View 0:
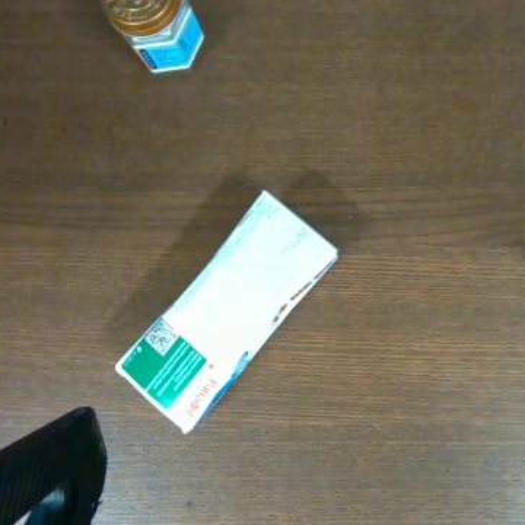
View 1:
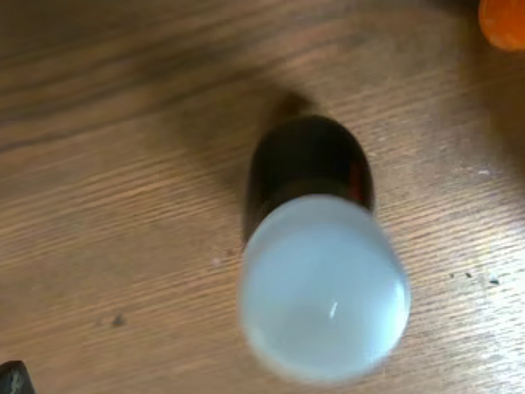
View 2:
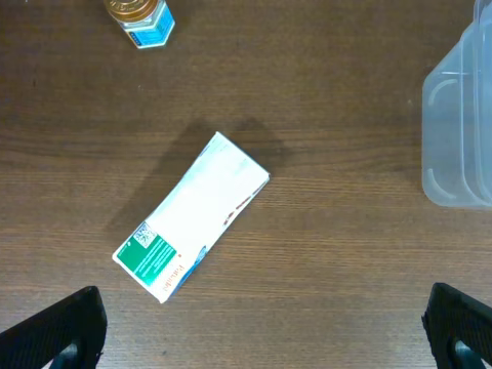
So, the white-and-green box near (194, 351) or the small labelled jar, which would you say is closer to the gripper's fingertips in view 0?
The white-and-green box.
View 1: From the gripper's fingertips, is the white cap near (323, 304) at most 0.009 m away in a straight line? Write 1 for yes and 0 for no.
0
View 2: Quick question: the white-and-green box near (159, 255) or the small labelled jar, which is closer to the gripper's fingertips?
The white-and-green box.
